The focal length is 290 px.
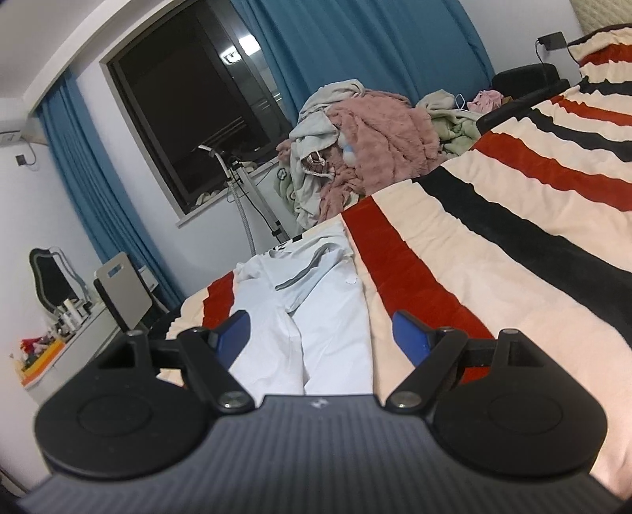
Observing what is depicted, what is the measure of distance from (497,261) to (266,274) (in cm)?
42.3

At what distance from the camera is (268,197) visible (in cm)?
174.0

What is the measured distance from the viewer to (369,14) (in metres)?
1.387

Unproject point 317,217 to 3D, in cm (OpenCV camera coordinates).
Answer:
(-1.5, -13.8, 137.7)

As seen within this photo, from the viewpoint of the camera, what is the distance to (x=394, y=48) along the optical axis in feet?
4.889

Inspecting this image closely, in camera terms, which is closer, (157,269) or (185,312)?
(185,312)

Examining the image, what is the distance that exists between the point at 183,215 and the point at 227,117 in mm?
751

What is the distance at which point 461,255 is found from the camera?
0.423 metres

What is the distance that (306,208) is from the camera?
55.03 inches

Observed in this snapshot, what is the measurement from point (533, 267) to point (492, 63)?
2016 millimetres

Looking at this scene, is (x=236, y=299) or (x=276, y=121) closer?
(x=236, y=299)

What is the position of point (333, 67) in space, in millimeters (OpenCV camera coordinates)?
(78, -1081, 1541)

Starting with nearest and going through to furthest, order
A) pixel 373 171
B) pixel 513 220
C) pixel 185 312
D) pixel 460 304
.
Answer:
1. pixel 460 304
2. pixel 513 220
3. pixel 185 312
4. pixel 373 171

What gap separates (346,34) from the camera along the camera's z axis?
4.819ft

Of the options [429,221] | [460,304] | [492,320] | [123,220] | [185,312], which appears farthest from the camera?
[123,220]

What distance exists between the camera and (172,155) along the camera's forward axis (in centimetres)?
184.0

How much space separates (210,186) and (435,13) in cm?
198.4

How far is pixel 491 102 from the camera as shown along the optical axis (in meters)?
1.234

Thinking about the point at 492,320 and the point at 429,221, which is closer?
the point at 492,320

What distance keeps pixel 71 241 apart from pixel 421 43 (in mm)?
2786

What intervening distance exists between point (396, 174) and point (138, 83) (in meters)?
1.953

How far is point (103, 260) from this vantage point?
5.894ft

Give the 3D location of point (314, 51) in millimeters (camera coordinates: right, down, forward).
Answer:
(-39, -1182, 1503)
